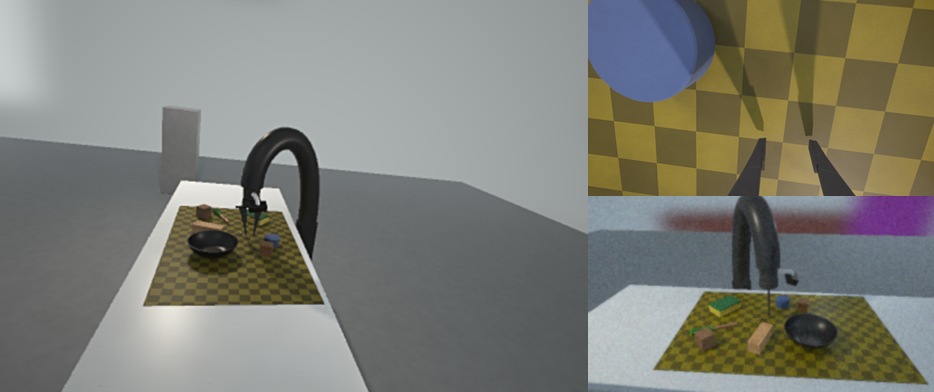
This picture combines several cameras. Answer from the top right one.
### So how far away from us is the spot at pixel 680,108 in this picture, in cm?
~14.6 cm

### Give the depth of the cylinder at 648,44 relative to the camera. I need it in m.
~0.105 m

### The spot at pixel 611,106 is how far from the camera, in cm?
~15.1 cm

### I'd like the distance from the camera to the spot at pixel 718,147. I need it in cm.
~15.2 cm

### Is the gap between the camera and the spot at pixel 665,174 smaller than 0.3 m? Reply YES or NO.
YES

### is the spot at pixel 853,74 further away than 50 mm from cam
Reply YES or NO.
YES

